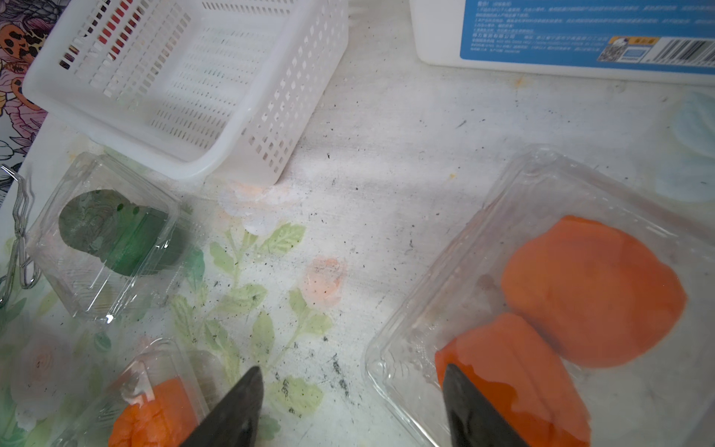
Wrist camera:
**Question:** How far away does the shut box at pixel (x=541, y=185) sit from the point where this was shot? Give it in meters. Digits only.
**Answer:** 0.205

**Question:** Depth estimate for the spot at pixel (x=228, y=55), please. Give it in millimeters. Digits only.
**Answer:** 364

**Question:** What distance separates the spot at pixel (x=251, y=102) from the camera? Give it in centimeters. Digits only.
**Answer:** 18.1

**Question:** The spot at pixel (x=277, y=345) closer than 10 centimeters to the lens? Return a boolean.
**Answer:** False

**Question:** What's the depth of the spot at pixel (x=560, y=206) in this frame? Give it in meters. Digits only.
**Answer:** 0.197

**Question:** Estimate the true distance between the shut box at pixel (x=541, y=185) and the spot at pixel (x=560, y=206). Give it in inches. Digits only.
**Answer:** 0.8

